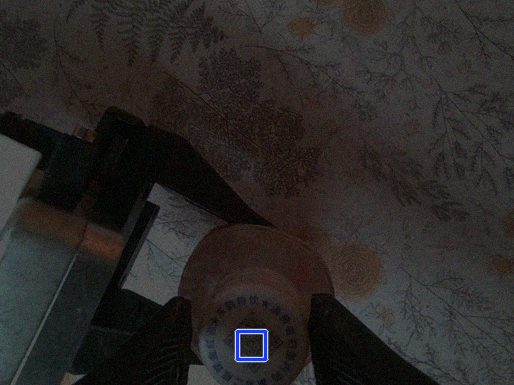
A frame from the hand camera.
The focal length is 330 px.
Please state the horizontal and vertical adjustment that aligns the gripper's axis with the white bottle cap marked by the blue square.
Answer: right 0.0 cm, then down 0.6 cm
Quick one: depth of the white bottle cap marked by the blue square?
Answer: about 9.3 cm
